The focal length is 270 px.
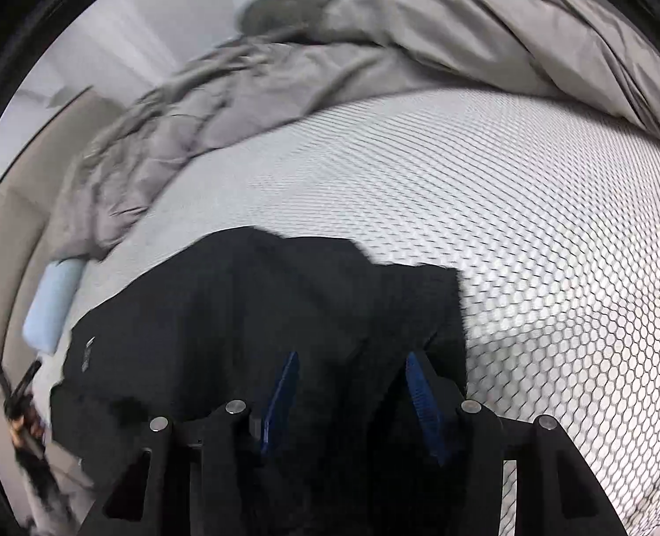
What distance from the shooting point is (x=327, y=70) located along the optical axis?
43.1 centimetres

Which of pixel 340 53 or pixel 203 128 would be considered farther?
pixel 203 128

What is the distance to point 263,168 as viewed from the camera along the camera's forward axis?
1.462 feet

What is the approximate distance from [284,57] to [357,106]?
194 millimetres

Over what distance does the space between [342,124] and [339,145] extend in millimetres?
71

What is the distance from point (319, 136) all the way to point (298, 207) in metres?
0.171

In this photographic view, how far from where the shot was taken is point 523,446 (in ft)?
0.165

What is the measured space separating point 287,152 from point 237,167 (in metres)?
0.116

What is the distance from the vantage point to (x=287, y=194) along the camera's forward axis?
37.5 cm

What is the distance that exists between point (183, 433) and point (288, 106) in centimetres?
57.0

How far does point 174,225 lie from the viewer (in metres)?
0.482

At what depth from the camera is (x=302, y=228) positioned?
32.3 centimetres

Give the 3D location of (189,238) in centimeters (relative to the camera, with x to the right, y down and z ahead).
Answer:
(-24.4, -5.4, 42.6)

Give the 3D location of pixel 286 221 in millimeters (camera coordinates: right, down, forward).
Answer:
(-55, -59, 342)

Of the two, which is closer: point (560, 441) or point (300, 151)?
point (560, 441)

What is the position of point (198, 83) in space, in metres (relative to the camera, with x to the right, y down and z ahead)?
(-0.332, -0.458, 0.500)

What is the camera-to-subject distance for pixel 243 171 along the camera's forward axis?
1.545 feet

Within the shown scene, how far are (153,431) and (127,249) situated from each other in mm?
679

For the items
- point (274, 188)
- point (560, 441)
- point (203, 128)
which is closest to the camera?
point (560, 441)

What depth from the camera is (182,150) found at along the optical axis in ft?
1.892

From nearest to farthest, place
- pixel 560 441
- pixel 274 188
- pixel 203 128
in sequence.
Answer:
pixel 560 441 < pixel 274 188 < pixel 203 128

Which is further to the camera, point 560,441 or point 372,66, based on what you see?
point 372,66

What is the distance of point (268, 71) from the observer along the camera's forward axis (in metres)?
0.457
